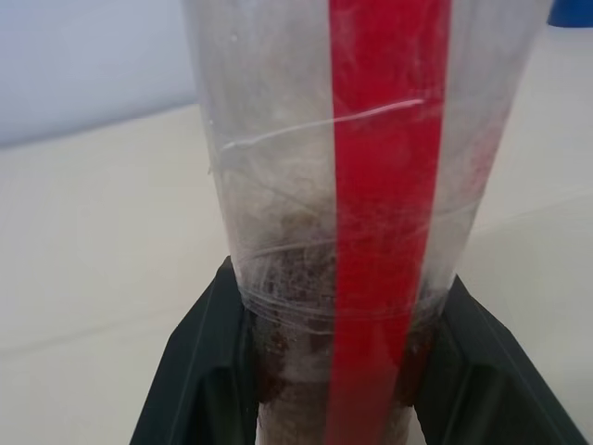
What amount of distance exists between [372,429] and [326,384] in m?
0.02

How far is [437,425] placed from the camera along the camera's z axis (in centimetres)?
6.3

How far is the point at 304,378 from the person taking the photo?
6.4 cm

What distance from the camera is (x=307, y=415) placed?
6.7 centimetres

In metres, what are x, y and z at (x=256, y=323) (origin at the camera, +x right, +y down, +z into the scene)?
(-0.007, 0.017, 0.065)

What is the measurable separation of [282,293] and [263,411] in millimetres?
28

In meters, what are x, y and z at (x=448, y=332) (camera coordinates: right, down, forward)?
(0.026, 0.018, 0.063)

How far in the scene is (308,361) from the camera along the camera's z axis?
6.2 cm

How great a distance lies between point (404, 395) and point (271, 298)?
32 millimetres

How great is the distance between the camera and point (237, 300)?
65mm

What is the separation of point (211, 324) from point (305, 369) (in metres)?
0.02

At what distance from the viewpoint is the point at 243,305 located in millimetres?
65

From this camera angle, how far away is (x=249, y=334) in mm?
64

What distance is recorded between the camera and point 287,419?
0.07m

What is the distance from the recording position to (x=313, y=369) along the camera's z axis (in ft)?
0.21

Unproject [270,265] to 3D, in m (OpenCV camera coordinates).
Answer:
(-0.004, 0.007, 0.061)

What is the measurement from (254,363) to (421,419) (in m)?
0.03
